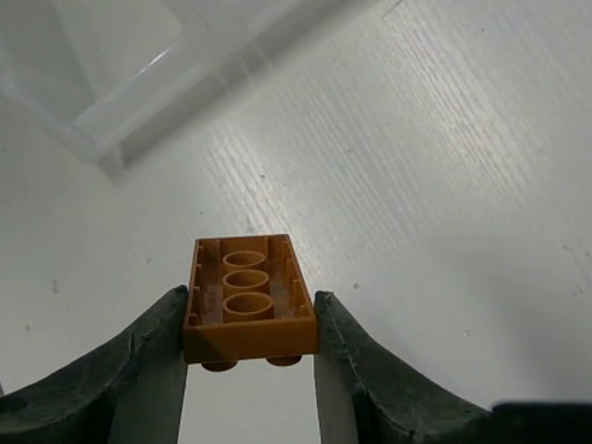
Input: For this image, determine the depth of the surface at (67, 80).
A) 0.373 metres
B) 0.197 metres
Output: A) 0.373 metres
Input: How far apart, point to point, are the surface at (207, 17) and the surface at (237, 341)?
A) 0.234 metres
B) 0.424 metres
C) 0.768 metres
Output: A) 0.234 metres
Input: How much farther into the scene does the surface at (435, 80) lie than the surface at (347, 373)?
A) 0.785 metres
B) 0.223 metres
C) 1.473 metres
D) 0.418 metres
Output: B) 0.223 metres
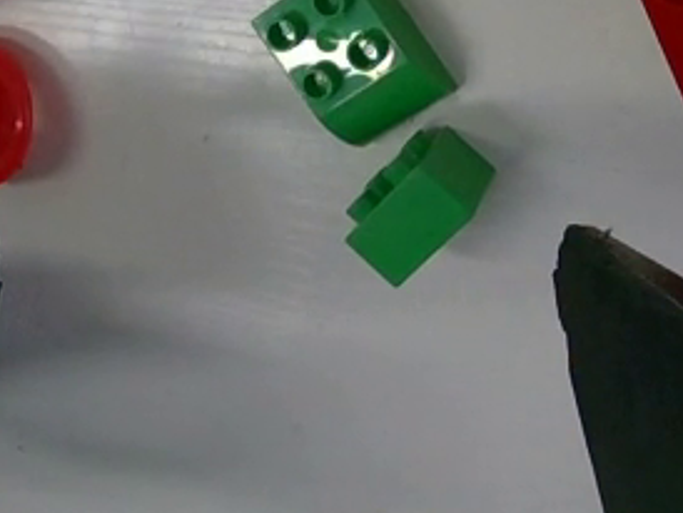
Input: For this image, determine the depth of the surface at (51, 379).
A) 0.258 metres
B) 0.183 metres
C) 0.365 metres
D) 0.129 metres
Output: C) 0.365 metres
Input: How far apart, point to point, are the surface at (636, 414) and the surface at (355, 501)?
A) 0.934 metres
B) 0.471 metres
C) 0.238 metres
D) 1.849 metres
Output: C) 0.238 metres
